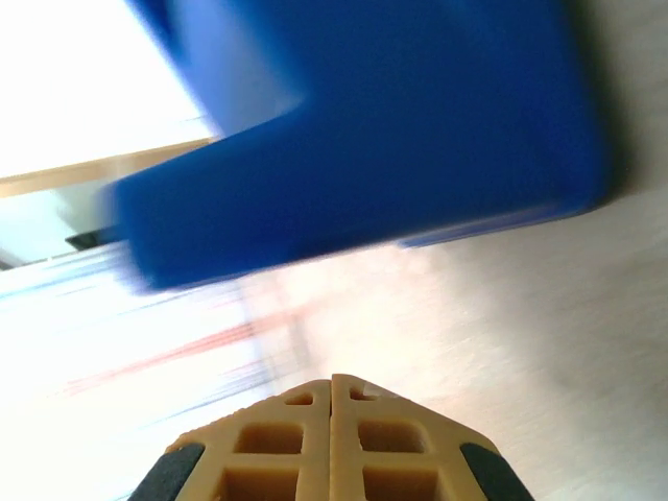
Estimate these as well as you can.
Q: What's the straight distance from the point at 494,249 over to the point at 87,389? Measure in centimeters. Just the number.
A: 93.8
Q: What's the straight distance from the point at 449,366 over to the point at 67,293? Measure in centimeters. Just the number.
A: 94.6
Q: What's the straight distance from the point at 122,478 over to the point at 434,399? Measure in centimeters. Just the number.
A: 86.9
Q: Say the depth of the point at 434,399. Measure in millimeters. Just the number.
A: 140
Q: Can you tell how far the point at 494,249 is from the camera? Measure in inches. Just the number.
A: 3.6
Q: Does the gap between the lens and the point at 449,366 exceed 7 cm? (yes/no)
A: Yes.
